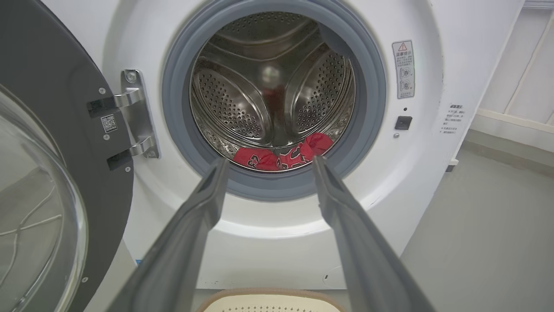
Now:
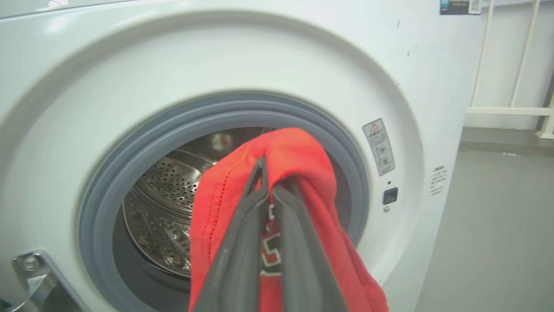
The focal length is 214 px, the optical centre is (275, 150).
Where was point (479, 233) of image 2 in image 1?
[499, 237]
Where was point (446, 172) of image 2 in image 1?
[463, 114]
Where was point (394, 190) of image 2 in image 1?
[408, 118]
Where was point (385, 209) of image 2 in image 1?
[395, 135]
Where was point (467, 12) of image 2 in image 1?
out of view
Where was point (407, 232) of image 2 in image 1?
[409, 164]
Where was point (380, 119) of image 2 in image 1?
[410, 41]
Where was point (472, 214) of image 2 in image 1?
[500, 220]
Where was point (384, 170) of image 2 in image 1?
[403, 95]
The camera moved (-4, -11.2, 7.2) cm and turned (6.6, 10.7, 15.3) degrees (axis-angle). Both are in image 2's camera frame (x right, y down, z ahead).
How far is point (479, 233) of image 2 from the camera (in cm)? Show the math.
In image 1: (499, 237)
Lens distortion: too large to triangulate
Estimated depth ~ 77.1 cm
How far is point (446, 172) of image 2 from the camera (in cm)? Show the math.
In image 1: (463, 114)
Lens distortion: too large to triangulate
Estimated depth ~ 29.8 cm
